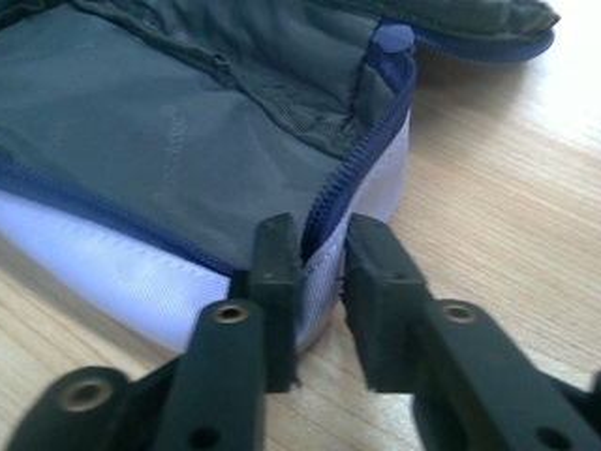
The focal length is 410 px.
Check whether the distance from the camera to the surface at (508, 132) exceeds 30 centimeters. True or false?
False
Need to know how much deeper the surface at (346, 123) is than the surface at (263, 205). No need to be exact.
2 centimeters behind.
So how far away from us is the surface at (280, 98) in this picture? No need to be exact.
16 centimeters from the camera.
